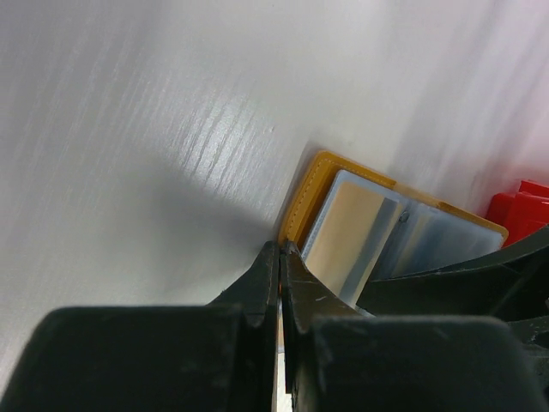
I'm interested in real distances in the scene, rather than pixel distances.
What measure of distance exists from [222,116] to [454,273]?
0.136m

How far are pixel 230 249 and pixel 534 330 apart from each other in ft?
0.380

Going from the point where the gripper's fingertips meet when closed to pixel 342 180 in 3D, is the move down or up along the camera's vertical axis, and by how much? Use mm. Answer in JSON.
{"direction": "up", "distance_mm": 31}

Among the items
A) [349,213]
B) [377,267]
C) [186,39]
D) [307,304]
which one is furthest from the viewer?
[377,267]

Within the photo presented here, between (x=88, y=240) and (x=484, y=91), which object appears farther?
(x=484, y=91)

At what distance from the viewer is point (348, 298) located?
0.598 ft

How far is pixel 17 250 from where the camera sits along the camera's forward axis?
0.319 feet

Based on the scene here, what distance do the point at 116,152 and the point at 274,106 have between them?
0.057 metres

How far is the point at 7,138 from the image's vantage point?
0.285 feet

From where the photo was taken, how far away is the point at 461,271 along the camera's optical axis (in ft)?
0.544

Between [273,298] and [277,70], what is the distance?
80 mm

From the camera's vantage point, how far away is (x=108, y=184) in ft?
0.341

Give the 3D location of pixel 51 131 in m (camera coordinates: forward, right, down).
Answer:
(0.091, -0.063, -0.021)

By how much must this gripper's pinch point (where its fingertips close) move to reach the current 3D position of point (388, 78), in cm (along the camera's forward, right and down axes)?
(0.0, 4.8, -7.6)

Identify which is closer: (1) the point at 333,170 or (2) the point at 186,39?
(2) the point at 186,39

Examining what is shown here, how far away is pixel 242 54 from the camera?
4.38 inches

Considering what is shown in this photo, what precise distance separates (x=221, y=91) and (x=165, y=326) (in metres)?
0.094

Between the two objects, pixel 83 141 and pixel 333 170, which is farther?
pixel 333 170

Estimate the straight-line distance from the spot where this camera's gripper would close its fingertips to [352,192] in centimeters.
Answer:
4.2

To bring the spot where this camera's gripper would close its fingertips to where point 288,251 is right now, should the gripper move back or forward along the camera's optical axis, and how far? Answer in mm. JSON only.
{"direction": "back", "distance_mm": 22}

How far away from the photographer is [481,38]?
17.3 cm

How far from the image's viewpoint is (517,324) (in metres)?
0.123

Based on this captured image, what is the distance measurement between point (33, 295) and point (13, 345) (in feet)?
0.061

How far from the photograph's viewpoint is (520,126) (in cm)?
22.9

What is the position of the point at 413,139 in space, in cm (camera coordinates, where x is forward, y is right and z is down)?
(17.3, 7.0, -3.5)

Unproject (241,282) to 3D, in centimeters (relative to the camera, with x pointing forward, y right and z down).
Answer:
(9.6, -1.1, 2.2)

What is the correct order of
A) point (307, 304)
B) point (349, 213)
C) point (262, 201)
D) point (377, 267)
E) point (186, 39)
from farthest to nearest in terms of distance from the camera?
point (377, 267) > point (349, 213) > point (262, 201) > point (186, 39) > point (307, 304)
